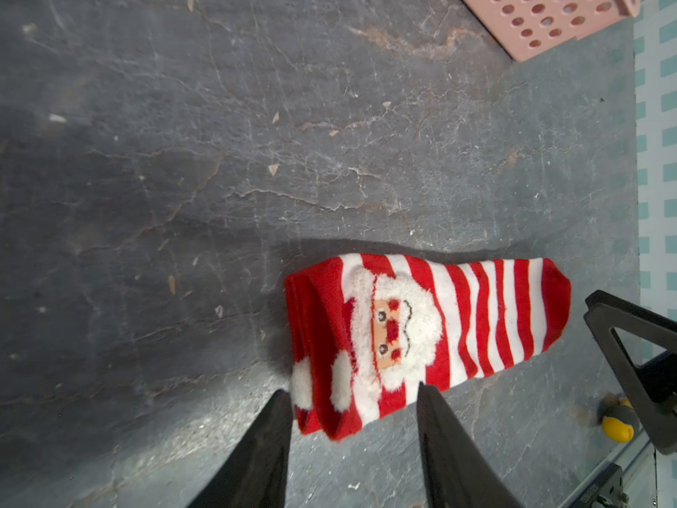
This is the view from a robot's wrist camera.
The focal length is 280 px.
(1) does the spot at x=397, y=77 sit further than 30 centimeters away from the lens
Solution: No
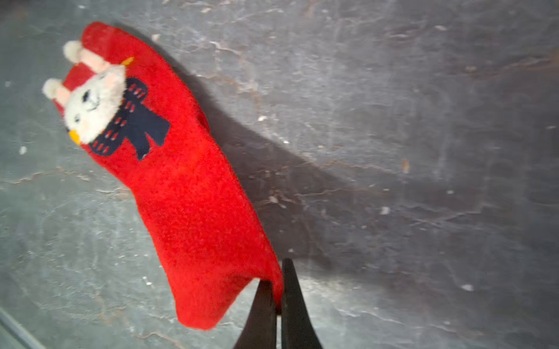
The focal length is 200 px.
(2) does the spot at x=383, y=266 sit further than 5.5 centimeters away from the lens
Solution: Yes
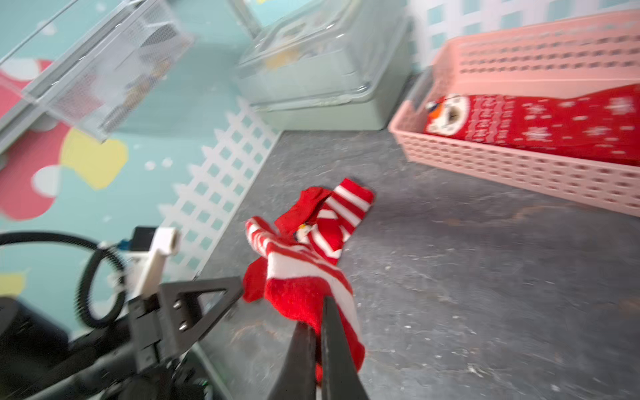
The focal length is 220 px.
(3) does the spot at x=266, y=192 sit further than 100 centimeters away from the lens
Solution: No
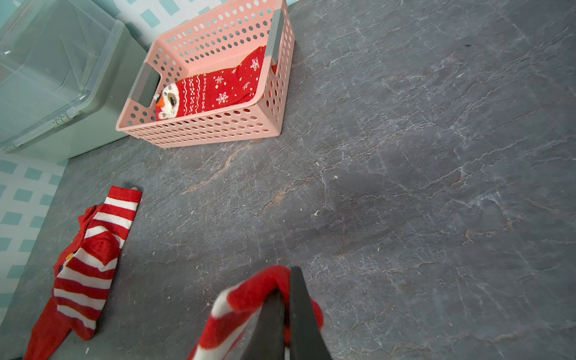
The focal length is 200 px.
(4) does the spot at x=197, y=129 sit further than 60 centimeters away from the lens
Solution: No
